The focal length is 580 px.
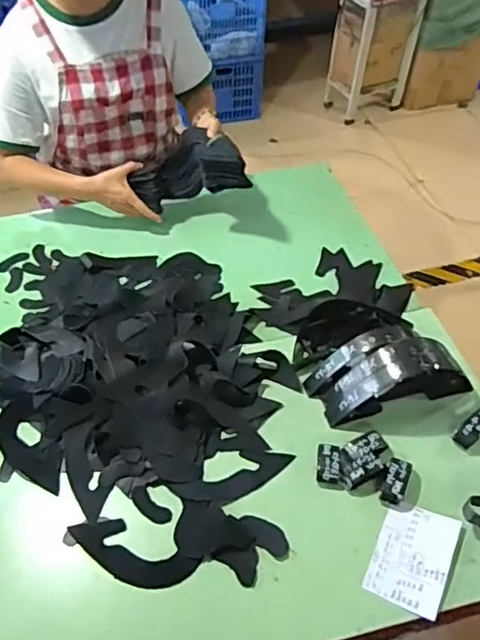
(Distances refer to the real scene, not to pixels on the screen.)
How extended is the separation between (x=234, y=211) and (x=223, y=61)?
5.459 feet

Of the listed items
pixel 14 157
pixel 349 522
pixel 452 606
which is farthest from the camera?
pixel 14 157

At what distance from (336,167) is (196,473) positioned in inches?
78.79

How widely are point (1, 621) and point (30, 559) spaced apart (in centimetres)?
8.8

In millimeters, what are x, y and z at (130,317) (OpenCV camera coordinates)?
(-205, -3, 1064)

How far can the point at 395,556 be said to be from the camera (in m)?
0.828

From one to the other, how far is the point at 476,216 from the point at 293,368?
1.758 metres

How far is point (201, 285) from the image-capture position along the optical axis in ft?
3.880

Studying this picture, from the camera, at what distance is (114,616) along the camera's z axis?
29.37 inches

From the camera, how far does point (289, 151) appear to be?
8.999 ft

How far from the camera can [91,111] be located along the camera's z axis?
4.016 ft

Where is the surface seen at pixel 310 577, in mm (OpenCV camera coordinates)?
(100, 366, 799)

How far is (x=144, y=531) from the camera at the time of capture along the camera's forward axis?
2.699 ft

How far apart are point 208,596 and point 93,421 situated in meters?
0.324

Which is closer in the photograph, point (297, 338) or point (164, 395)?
point (164, 395)

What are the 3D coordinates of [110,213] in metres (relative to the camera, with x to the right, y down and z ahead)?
(-0.318, -0.257, 1.418)

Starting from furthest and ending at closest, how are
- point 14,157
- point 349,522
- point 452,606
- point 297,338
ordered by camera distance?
point 14,157 → point 297,338 → point 349,522 → point 452,606

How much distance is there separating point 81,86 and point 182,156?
0.244 m

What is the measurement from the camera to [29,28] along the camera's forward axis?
3.805 ft

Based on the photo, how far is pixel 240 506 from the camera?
2.822 ft

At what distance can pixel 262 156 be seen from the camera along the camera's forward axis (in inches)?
106.02

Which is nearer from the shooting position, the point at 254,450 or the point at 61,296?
the point at 254,450

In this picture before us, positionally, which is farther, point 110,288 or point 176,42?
point 176,42
